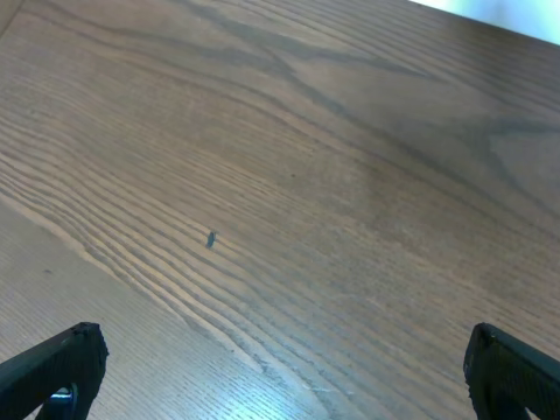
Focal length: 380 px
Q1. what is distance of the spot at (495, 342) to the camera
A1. Roughly 8.3 cm.

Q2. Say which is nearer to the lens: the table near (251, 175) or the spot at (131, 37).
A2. The table near (251, 175) is closest.

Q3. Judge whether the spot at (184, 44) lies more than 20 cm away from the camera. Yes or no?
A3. Yes

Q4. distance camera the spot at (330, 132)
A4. About 34.2 cm from the camera.

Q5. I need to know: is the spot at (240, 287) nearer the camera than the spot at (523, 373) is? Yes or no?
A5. No

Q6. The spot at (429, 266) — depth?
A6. Somewhere near 30.0 cm.

